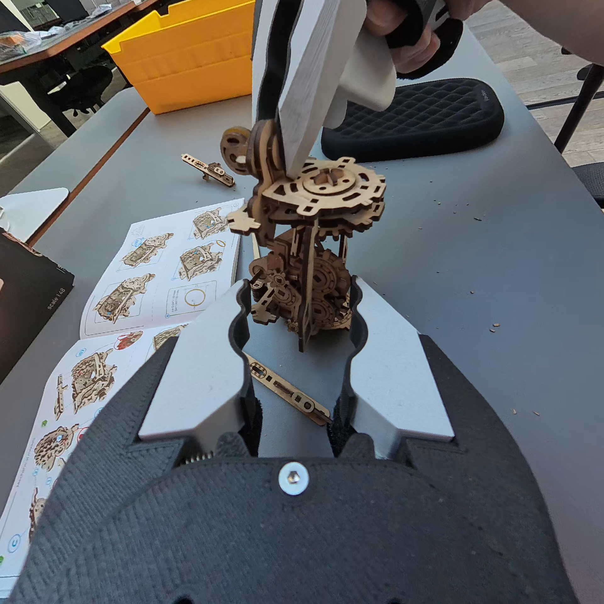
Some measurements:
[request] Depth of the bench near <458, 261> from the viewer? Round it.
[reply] Roughly 19 centimetres.
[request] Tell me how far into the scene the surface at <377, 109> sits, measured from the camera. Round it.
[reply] Roughly 13 centimetres.
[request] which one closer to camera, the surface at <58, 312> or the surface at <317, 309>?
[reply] The surface at <317, 309>.
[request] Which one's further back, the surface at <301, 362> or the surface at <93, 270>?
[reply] The surface at <93, 270>.
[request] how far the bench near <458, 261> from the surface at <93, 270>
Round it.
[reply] Roughly 35 centimetres.
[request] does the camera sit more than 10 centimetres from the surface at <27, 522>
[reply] Yes.
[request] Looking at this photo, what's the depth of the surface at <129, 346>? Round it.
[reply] Roughly 19 centimetres.
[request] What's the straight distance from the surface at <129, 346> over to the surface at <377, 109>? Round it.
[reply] Roughly 23 centimetres.
